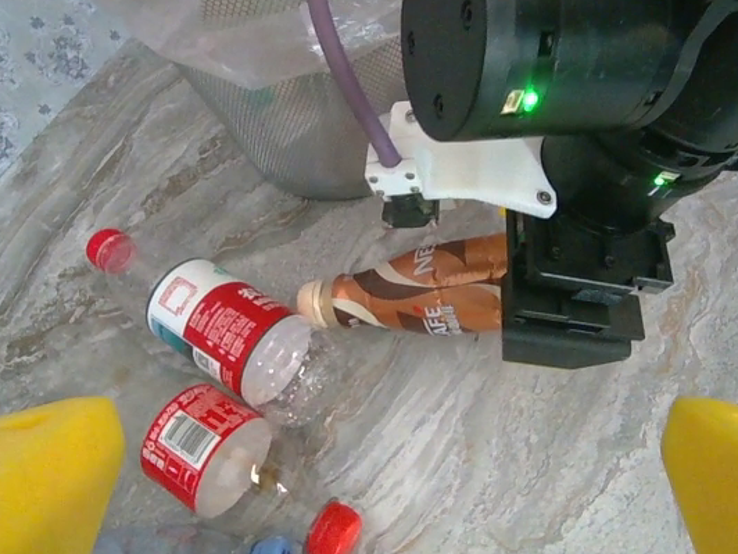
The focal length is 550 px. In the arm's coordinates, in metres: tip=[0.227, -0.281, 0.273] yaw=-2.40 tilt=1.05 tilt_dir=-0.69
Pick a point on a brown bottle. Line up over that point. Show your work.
Brown bottle: pixel (439, 289)
Going straight down, the gripper lands at: (495, 538)
Gap right in the image ≈ -0.016 m
Gap up in the image ≈ 0.125 m
Image right, in the arm's axes = (cos(yaw), sin(yaw)) = (cos(-2.40), sin(-2.40)) = (-0.737, -0.675)
Image up, in the arm's axes = (-sin(yaw), cos(yaw)) = (0.675, -0.737)
Move = gap right * image right + gap up * image up = -0.016 * (-0.737, -0.675) + 0.125 * (0.675, -0.737) = (0.096, -0.081) m
New position = tip + move = (0.227, -0.281) + (0.096, -0.081) = (0.323, -0.362) m
Length of the move = sqrt(0.096^2 + (-0.081)^2) = 0.126 m
Lined up before the move (within 0.02 m)? 0.126 >= 0.02, so no
